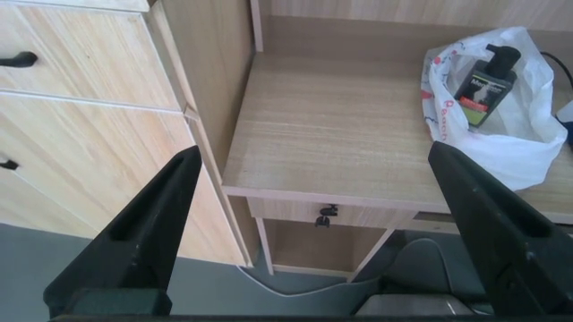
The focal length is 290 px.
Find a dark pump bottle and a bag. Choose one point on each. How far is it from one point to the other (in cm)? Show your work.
Dark pump bottle: at (486, 86), depth ≈ 44.5 cm
Bag: at (514, 144), depth ≈ 36.7 cm
Gap in the image plane ≈ 9.6 cm
Depth gap = 44.5 − 36.7 = 7.8 cm
Straight-line distance = √(gap in the image plane² + depth gap²) = √(9.6² + 7.8²) = 12.4 cm
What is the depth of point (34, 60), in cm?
32.3
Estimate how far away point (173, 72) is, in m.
0.327
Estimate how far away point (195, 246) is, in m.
0.886
